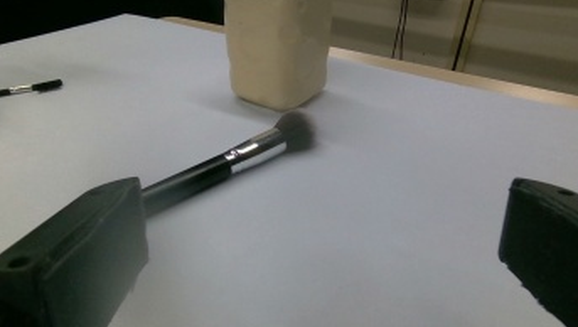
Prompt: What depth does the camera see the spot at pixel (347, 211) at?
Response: 24.1 centimetres

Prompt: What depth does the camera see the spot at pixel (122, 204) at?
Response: 7.7 centimetres

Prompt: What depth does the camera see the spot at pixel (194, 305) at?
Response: 18.4 centimetres

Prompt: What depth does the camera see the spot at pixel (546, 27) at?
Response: 123.1 centimetres

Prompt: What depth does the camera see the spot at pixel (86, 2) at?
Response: 121.9 centimetres

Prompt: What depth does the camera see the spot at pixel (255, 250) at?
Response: 21.3 centimetres

